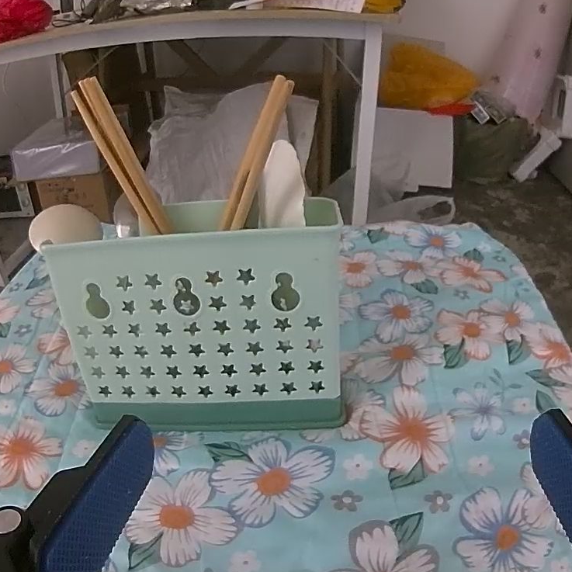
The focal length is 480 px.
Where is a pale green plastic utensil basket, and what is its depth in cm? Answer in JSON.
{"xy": [199, 327], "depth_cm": 27.3}
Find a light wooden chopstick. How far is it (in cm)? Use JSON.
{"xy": [83, 107], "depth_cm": 25.8}
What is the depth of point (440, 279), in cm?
46.8
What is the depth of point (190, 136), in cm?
128.9
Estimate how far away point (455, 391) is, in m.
0.345
